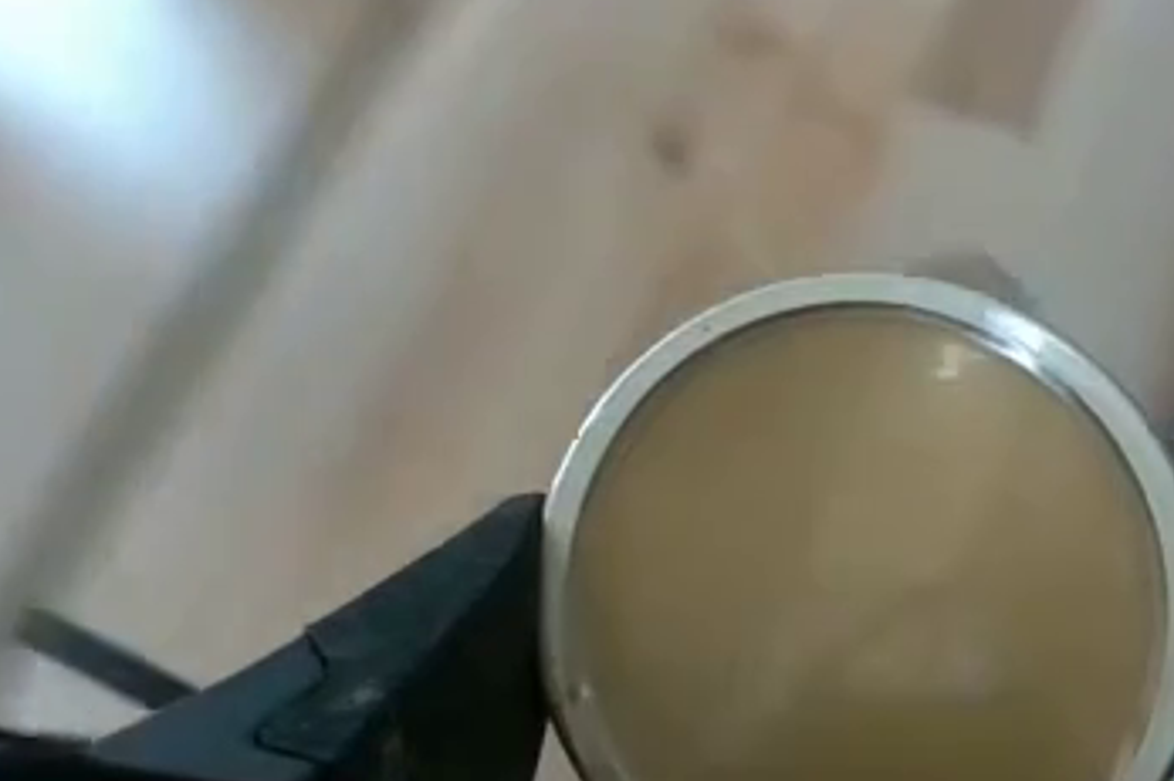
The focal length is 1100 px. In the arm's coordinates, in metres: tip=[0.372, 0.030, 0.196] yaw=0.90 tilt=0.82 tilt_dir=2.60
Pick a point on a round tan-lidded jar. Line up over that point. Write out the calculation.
Round tan-lidded jar: at (881, 583)
Where the gripper would land: (848, 543)
Error right in the picture ≈ 0.004 m
Error up in the picture ≈ -0.006 m
Picture right, in the arm's axes = (cos(yaw), sin(yaw)) = (cos(0.90), sin(0.90)) = (0.622, 0.783)
Picture up, in the arm's axes = (-sin(yaw), cos(yaw)) = (-0.783, 0.622)
Move = error right · picture right + error up · picture up = 0.004 · (0.622, 0.783) + (-0.006) · (-0.783, 0.622) = (0.007, -0.001) m
New position = tip + move = (0.372, 0.030) + (0.007, -0.001) = (0.379, 0.029) m
Length of the move = √(0.007² + (-0.001)²) = 0.007 m
Lined up already (within 0.02 m)? 0.007 < 0.02, so yes
